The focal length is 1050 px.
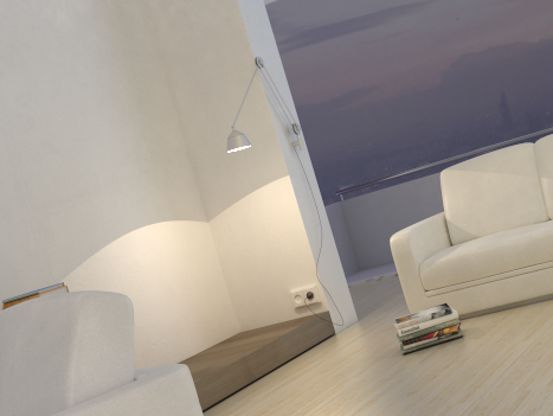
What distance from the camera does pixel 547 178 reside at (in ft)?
20.1

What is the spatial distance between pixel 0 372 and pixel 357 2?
11187 millimetres

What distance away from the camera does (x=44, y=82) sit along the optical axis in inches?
247

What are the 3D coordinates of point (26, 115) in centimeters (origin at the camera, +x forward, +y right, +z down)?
(607, -139, -52)

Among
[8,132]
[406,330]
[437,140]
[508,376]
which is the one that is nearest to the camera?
[508,376]

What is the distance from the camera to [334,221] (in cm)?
1070

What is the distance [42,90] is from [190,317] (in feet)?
5.63

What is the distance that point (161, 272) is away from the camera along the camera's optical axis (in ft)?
22.1

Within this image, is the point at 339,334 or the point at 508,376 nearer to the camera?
the point at 508,376

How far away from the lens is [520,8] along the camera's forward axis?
14048mm

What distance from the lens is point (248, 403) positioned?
5441 mm

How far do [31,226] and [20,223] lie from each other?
77 millimetres

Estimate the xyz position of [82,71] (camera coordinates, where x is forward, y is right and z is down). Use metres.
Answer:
(6.57, -1.18, -0.84)

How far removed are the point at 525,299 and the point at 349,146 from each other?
800 cm

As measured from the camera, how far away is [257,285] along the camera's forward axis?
23.5 feet

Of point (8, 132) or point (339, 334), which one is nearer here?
point (8, 132)

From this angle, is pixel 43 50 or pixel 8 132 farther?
pixel 43 50

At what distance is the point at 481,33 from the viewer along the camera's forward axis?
45.7 ft

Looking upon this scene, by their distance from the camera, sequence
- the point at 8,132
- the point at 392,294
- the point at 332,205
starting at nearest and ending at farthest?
the point at 8,132 < the point at 392,294 < the point at 332,205

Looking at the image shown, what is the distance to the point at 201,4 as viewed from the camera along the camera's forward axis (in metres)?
7.07

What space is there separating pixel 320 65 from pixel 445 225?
735cm

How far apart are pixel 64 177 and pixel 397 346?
2141mm

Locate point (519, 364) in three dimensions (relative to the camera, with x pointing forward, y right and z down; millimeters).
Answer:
(4310, 1004, 649)
